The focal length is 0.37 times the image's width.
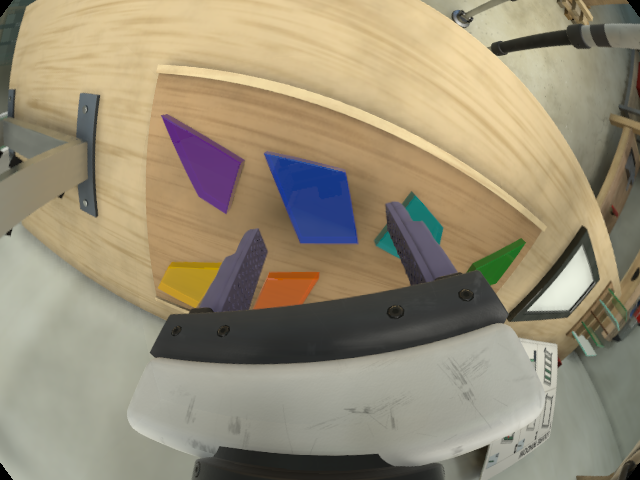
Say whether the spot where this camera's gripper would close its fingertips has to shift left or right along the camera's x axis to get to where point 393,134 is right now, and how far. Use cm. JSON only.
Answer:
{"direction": "right", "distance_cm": 5.5}

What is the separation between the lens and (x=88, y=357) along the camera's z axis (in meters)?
0.193

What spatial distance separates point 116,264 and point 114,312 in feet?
0.311

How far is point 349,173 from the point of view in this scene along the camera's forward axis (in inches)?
7.26

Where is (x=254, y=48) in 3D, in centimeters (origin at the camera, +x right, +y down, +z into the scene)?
(-5.2, -15.1, 13.7)

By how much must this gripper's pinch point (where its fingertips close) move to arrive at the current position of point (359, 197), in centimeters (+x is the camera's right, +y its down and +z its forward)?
(3.2, -2.9, 4.3)

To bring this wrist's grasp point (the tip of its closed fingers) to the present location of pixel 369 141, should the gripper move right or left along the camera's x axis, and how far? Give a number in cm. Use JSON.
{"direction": "right", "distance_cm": 3.7}

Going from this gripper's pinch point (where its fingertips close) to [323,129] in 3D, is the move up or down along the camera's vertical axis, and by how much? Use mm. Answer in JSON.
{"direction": "up", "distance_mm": 77}

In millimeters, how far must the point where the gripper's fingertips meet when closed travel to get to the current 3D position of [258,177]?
78

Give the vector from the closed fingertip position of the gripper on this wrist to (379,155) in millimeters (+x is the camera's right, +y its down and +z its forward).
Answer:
(46, -60, 23)

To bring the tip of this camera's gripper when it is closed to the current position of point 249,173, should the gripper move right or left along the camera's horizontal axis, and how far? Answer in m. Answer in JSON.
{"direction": "left", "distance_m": 0.061}

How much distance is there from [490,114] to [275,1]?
0.686ft

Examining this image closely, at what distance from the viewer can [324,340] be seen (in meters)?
0.055

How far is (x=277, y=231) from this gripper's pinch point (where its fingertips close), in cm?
7.4

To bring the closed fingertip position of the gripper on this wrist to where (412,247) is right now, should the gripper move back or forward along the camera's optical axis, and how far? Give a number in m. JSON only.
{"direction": "back", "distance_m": 0.054}

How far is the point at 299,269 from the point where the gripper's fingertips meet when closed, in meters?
0.095

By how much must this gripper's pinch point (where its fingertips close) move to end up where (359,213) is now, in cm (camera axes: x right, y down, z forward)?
(3.3, -1.6, 5.1)

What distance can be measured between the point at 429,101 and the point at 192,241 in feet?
0.858

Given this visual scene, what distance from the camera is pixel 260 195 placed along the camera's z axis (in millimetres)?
196

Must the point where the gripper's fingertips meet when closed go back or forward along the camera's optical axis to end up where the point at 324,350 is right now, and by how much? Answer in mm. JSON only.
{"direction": "back", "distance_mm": 100}
